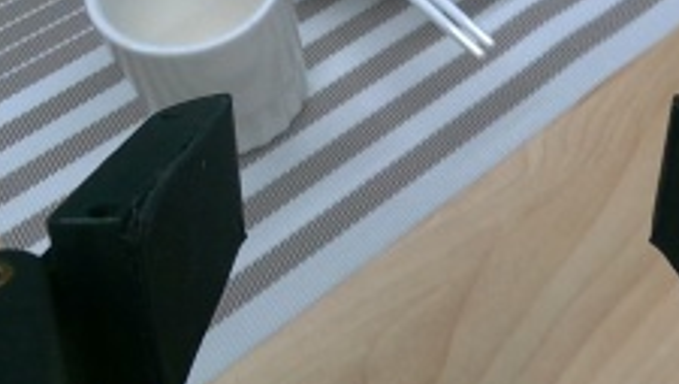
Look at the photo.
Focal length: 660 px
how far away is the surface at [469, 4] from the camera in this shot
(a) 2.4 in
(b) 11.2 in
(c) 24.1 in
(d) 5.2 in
b
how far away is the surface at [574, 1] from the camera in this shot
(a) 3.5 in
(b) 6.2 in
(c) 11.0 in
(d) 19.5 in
c
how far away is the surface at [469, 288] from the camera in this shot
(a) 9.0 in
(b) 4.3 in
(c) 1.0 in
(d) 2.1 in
a
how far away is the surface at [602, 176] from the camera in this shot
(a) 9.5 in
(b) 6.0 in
a
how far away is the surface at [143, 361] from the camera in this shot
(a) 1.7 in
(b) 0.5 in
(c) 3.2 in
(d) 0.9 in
c
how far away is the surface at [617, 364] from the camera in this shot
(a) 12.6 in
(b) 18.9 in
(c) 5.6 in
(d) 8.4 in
d
